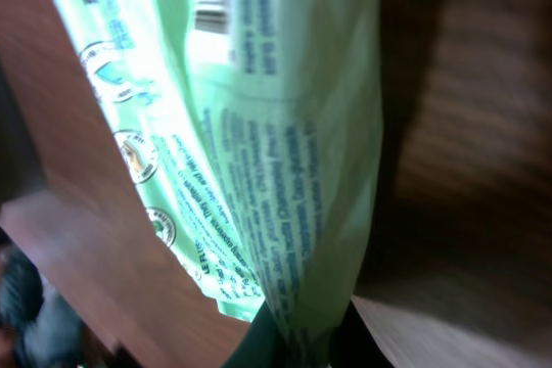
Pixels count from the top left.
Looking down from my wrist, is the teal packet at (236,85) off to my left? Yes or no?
Yes.
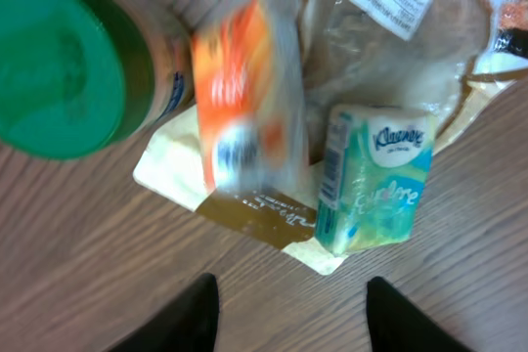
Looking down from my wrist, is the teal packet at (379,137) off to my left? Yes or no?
No.
